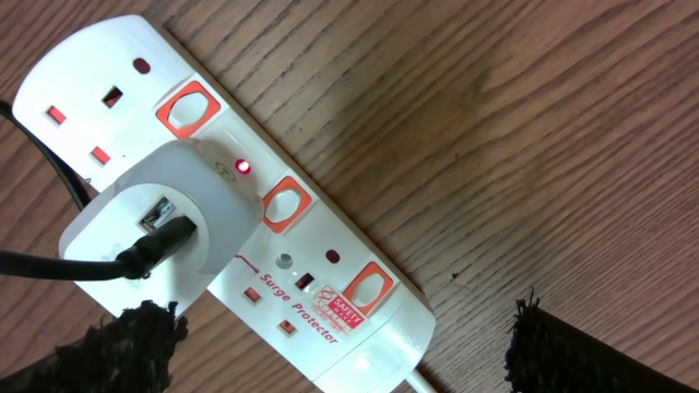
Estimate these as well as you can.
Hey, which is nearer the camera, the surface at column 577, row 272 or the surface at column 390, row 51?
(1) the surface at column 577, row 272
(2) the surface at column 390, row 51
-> (2) the surface at column 390, row 51
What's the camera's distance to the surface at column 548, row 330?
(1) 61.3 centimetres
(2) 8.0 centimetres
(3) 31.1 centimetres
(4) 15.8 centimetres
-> (2) 8.0 centimetres
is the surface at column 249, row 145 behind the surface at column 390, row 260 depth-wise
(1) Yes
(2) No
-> (2) No
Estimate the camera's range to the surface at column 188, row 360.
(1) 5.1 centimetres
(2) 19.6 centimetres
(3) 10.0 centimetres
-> (2) 19.6 centimetres
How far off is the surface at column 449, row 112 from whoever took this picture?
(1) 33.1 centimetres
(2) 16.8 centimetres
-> (2) 16.8 centimetres
